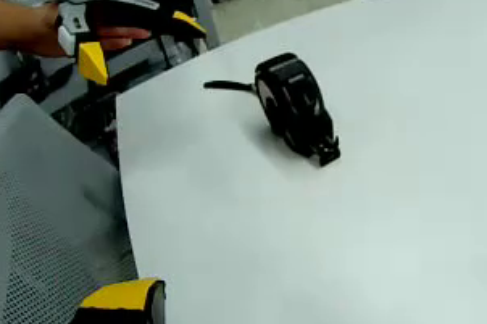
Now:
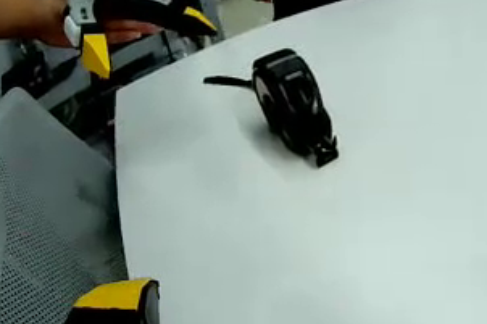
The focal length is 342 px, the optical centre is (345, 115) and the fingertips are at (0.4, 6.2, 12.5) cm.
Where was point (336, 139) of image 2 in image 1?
[338, 140]
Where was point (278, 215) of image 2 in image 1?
[283, 213]
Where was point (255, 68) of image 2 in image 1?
[258, 72]
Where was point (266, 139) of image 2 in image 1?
[269, 140]
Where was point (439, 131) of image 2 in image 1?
[437, 130]
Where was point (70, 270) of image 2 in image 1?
[78, 273]
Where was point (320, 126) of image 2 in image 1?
[321, 127]
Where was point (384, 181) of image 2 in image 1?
[385, 179]
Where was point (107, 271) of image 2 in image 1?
[115, 272]
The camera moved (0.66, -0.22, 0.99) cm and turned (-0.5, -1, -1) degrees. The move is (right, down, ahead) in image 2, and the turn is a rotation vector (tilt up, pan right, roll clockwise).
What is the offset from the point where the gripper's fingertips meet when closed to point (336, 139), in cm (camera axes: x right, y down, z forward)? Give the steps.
In image 1: (338, 140)
Lens distortion: small
With the camera's turn undone = (338, 140) rotated by (0.5, 1, 1) degrees = (344, 137)
Shift in x = 344 − 336 = 8 px, too small to triangulate
Depth by eye ≈ 32.3 cm
Right of the camera = (x − centre x) × depth ÷ focal length = (336 − 345) × 32.3 ÷ 342 = -0.8 cm
Down from the camera = (y − centre y) × depth ÷ focal length = (139 − 115) × 32.3 ÷ 342 = 2.3 cm
From the fingertips = (right, down, depth) − fingertips = (-0.8, 2.3, 32.3) − (0.4, 6.2, 12.5) = (-1.2, -3.9, 19.8) cm
Between the fingers? no
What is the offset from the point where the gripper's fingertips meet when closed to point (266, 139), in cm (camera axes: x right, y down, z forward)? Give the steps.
In image 1: (269, 140)
Lens distortion: small
With the camera's turn undone = (269, 140) rotated by (0.5, 1, 1) degrees = (275, 136)
Shift in x = 275 − 266 = 9 px, too small to triangulate
Depth by eye ≈ 35.8 cm
Right of the camera ≈ -8.4 cm
Down from the camera ≈ 2.6 cm
From the fingertips = (right, down, depth) − fingertips = (-8.4, 2.6, 35.8) − (0.4, 6.2, 12.5) = (-8.8, -3.6, 23.3) cm
Between the fingers? no
